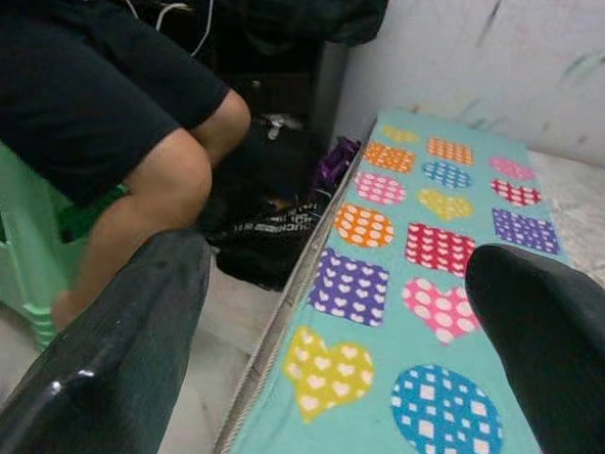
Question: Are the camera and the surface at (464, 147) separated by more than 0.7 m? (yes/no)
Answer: Yes

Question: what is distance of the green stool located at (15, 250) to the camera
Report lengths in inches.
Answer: Around 29.9 in

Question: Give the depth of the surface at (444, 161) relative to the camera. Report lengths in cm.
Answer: Around 105.1 cm

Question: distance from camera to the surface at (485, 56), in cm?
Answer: Around 120.4 cm

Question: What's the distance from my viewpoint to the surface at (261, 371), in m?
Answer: Around 0.474 m

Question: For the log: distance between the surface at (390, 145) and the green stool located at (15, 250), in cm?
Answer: Around 84.6 cm

